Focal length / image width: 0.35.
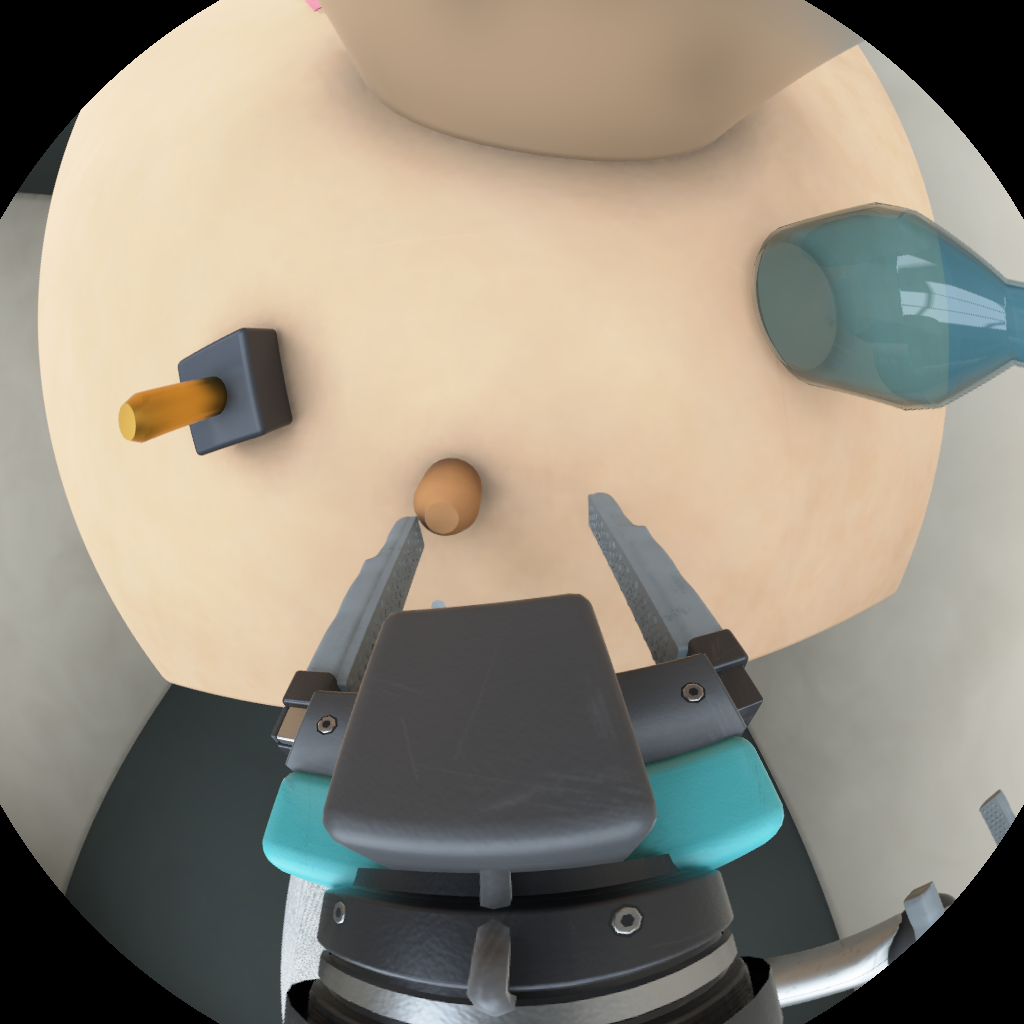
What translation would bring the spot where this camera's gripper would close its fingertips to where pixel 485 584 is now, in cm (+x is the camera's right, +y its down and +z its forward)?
(-1.4, 4.4, 6.2)

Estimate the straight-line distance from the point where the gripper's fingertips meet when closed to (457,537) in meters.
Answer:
0.056

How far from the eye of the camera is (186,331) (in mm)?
145

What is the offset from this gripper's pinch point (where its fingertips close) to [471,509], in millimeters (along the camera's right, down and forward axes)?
(-15, -5, 0)

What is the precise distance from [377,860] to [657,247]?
241mm

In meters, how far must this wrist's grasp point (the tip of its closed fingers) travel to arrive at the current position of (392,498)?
0.076

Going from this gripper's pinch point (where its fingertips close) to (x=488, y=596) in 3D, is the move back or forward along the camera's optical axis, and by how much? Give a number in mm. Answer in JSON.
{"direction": "forward", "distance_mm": 66}

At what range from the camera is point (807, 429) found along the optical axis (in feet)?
0.628

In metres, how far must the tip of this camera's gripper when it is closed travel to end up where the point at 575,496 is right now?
0.058

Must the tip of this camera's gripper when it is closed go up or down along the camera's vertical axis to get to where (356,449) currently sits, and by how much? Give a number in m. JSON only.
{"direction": "up", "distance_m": 0.040}

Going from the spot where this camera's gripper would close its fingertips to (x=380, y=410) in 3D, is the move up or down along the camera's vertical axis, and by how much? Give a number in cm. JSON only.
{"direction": "up", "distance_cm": 6.0}

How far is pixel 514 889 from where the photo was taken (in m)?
0.022

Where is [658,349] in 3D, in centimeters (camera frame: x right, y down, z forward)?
(8.2, -9.0, 17.2)

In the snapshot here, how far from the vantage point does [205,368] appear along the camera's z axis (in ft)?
0.425

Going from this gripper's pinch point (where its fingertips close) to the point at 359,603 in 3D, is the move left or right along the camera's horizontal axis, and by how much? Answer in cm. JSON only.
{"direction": "left", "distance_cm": 4.5}

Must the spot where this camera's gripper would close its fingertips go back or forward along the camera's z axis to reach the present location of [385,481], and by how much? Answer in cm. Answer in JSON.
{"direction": "forward", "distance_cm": 3.0}

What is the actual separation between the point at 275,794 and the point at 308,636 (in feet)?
4.751

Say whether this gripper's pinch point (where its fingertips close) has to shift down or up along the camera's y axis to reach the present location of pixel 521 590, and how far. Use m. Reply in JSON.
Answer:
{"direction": "down", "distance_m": 0.048}

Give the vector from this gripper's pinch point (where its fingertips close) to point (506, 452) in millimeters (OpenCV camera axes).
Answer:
(1, -37, 26)

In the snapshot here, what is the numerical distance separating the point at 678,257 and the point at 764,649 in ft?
1.177
